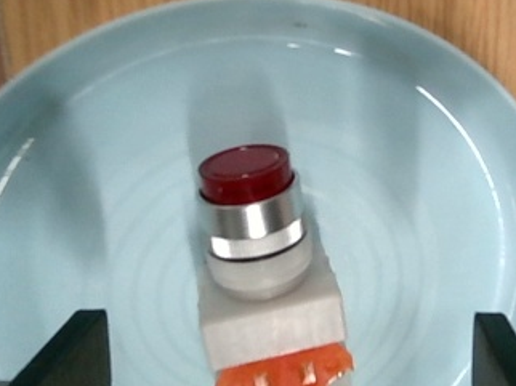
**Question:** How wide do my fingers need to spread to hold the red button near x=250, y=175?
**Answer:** To fit around the red button near x=250, y=175, the fingers should spread 0.024 m.

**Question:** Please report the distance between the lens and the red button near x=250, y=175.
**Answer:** Relative to the camera, the red button near x=250, y=175 sits at a depth of 0.162 m.

